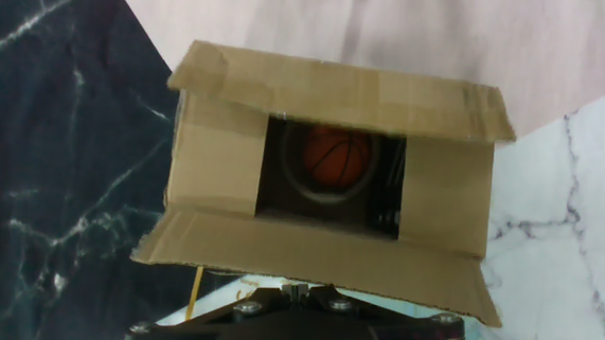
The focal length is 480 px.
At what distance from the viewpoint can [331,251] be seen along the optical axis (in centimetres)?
31.1

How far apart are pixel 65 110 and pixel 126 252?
14.5cm

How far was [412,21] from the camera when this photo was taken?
449 mm

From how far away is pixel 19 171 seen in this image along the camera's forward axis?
453 millimetres

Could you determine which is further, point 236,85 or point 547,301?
point 547,301

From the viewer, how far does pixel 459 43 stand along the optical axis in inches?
17.66

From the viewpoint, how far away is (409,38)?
0.449 m

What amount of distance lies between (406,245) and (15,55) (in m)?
0.398

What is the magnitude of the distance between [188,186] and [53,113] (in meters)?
0.221

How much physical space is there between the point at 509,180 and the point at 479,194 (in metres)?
0.147

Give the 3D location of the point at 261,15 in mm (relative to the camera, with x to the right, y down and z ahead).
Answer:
(-39, -146, 451)

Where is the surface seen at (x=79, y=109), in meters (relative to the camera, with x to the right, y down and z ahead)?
(-0.209, -0.057, 0.452)

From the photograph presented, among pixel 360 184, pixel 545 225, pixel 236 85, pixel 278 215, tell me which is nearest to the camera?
pixel 236 85

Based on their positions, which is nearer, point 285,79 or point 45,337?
point 285,79

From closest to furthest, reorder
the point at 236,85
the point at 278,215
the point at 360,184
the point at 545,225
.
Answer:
the point at 236,85, the point at 278,215, the point at 360,184, the point at 545,225

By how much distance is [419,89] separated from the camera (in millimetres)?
306

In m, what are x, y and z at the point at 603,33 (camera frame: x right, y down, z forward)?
(0.282, -0.128, 0.447)

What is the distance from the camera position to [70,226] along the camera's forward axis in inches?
17.80

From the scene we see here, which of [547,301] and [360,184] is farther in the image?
[547,301]

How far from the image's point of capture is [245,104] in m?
0.283

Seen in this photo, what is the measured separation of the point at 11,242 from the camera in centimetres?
45.2

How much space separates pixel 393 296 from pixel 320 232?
6.2 cm

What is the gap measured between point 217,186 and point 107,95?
0.672ft
